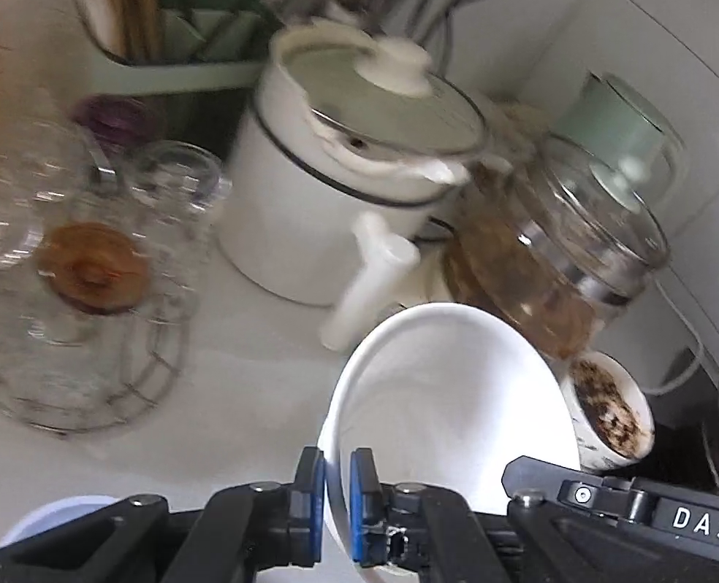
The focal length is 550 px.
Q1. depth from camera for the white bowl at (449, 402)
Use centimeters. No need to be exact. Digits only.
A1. 22

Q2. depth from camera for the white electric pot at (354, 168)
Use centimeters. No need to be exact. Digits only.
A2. 36

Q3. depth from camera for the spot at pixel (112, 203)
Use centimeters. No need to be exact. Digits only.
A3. 29

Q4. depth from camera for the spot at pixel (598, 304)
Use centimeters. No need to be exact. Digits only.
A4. 40

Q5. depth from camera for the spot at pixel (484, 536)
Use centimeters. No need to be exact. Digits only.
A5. 8

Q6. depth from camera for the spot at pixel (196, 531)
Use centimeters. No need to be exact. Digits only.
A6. 8

